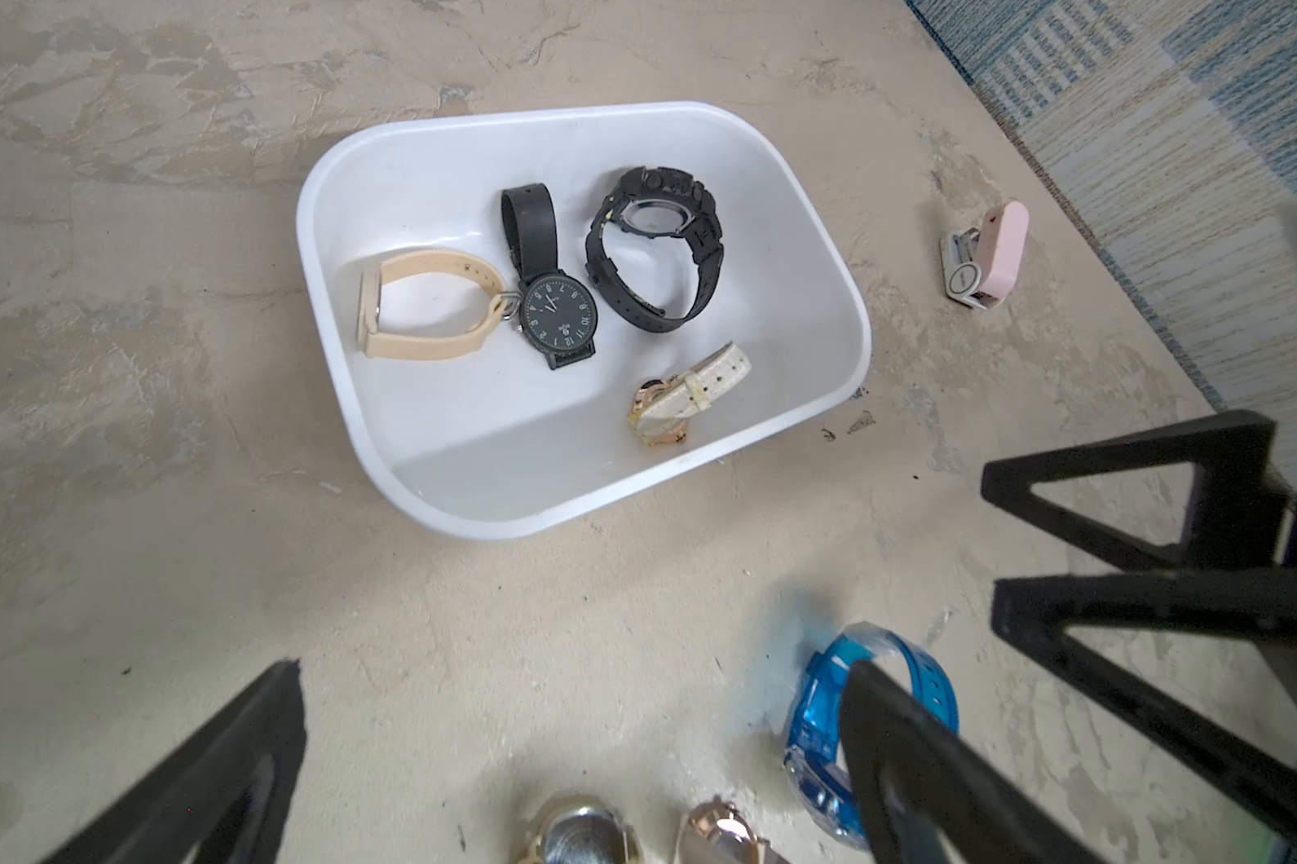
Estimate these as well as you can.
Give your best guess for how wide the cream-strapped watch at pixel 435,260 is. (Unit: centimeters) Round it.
Best guess: 7 centimeters.

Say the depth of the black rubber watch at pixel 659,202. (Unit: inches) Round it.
Depth: 11 inches.

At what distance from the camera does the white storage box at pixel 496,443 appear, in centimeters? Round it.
25 centimeters, roughly.

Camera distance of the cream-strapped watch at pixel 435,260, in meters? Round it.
Around 0.26 meters.

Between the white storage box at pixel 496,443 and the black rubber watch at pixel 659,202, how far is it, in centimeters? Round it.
Just about 14 centimeters.

